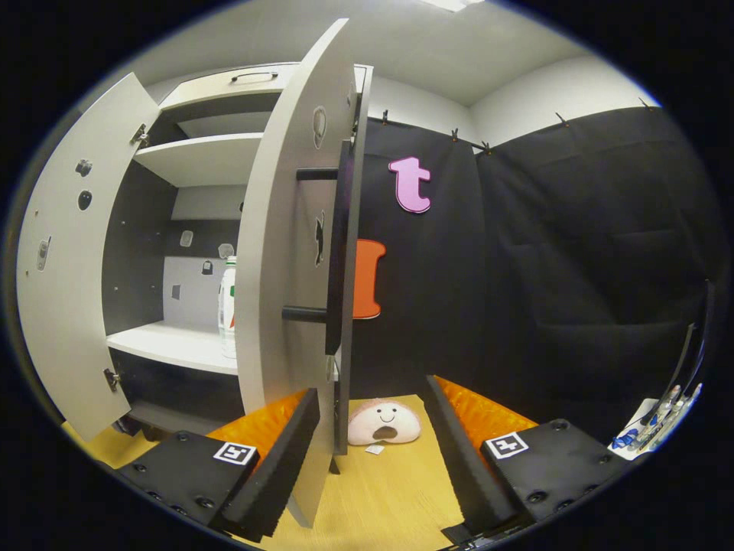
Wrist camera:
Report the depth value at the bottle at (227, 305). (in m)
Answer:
0.390
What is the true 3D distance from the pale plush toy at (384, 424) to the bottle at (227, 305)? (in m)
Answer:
0.532
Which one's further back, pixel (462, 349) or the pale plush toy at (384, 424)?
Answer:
pixel (462, 349)
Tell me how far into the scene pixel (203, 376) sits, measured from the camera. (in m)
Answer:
0.589
